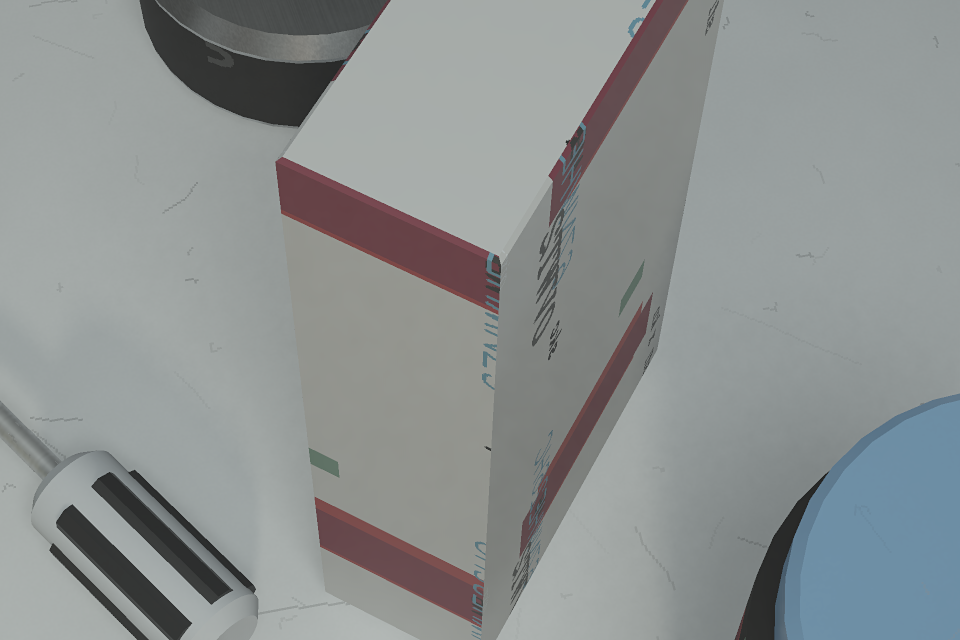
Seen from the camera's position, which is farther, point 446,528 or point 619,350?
point 619,350

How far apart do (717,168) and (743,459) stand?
76 mm

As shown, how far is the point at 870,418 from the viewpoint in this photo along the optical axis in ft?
1.540

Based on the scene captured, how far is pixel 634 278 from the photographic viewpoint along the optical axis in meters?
0.406

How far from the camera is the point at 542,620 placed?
44.4cm

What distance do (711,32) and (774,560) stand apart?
94mm

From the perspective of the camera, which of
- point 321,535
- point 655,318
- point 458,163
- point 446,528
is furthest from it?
point 655,318

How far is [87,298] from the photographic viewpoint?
1.577ft

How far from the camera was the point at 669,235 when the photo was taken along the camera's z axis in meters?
0.422

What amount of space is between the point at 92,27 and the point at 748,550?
20.5 centimetres

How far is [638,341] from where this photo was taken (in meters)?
0.445

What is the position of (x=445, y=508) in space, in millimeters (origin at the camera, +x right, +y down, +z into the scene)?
(-6, 34, 377)

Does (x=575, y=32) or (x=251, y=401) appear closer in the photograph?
(x=575, y=32)

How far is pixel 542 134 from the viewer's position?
0.307m

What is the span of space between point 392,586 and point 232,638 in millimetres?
34

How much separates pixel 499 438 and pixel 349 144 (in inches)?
2.64

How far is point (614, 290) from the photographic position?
39.1 cm

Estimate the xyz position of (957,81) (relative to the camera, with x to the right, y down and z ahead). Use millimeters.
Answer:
(116, -58, 515)

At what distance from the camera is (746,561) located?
1.482 ft

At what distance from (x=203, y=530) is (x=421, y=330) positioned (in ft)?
0.473

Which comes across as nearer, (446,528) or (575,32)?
(575,32)

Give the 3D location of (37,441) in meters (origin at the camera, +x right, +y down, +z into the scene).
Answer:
(-0.094, 0.026, 0.447)

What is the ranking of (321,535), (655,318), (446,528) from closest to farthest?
(446,528) < (321,535) < (655,318)
